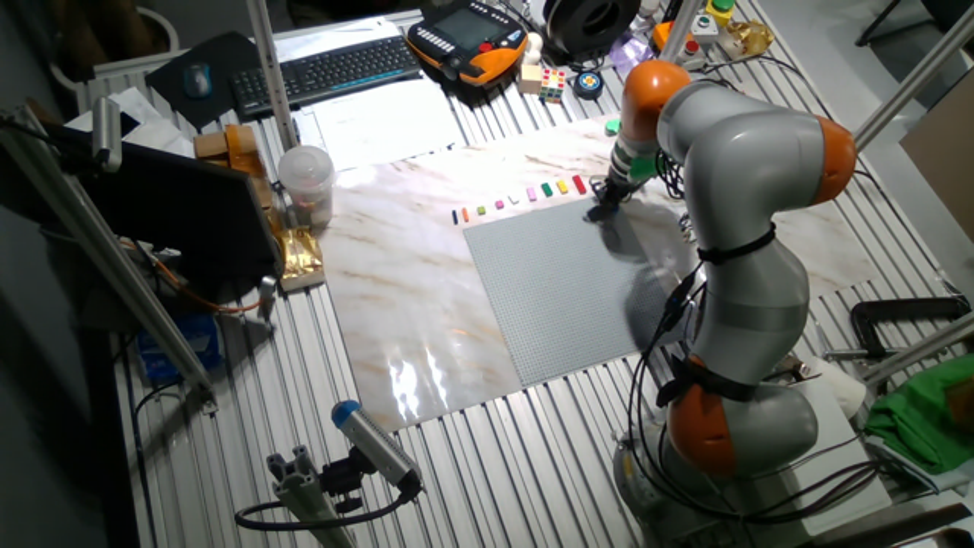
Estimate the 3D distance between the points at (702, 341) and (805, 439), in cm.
20.2
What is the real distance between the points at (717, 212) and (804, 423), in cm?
34.8
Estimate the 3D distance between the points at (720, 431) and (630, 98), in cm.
60.9
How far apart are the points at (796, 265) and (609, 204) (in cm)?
70.1
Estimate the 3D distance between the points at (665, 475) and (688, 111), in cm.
59.3
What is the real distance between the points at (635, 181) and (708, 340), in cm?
56.8
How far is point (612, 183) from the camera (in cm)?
149.3
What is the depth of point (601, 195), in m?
1.522
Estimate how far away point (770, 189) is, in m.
0.865
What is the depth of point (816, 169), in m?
0.861
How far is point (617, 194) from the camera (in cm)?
153.1
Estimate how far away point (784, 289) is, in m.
0.905
